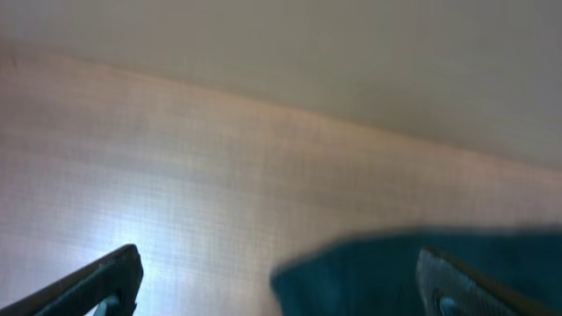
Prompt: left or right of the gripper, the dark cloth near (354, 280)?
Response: right

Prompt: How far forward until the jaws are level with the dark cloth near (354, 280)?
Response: about 3.9 in

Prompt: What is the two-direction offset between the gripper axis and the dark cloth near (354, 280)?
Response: right by 2.4 in and down by 4.9 in

